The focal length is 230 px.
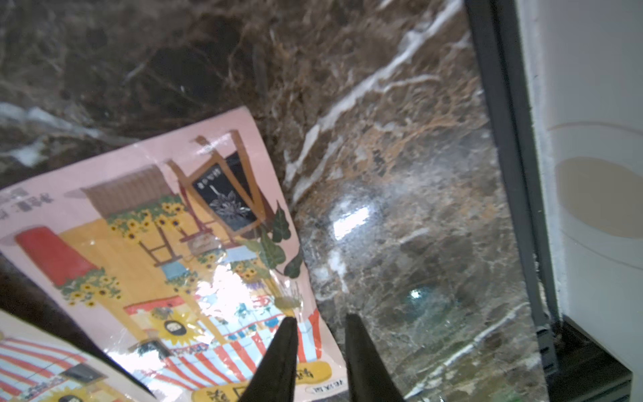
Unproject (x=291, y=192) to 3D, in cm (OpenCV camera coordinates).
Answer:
(-1.2, -0.3, 9.9)

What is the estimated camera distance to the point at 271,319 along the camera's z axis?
118 mm

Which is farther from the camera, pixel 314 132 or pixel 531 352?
pixel 531 352

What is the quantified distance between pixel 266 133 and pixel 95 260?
87 mm

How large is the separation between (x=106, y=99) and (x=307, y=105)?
70mm

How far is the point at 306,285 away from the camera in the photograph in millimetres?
116

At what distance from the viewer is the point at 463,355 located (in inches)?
6.35

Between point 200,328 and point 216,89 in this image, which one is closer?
point 216,89

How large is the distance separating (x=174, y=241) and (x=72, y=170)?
42 mm

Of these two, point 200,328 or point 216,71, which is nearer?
point 216,71

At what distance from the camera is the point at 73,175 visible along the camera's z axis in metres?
0.083

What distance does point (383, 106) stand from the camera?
3.52 inches

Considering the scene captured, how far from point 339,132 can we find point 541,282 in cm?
25.6

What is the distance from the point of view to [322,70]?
0.082 m

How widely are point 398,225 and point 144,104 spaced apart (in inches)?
4.52

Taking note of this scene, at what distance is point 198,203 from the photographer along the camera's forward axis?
9.0 cm

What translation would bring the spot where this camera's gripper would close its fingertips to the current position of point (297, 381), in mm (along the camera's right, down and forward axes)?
(-15, 56, 46)

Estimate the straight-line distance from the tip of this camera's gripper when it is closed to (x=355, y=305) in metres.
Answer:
0.039

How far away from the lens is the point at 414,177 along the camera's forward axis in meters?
0.103

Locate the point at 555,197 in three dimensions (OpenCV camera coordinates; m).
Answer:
(0.184, -0.001, 0.176)

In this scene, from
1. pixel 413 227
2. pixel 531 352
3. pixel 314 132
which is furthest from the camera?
pixel 531 352

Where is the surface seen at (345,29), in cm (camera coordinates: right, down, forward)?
(0.9, -5.5, 7.8)

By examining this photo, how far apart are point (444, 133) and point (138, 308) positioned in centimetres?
15.7

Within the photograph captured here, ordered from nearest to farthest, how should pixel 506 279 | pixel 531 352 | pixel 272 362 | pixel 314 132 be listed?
pixel 272 362 < pixel 314 132 < pixel 506 279 < pixel 531 352

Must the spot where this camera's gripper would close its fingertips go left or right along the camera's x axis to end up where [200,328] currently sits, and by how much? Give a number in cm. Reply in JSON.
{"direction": "left", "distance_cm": 6.1}

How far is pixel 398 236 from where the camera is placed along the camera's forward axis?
114 mm

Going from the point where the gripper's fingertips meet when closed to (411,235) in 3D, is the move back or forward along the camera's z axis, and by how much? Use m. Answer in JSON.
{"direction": "forward", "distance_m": 0.020}
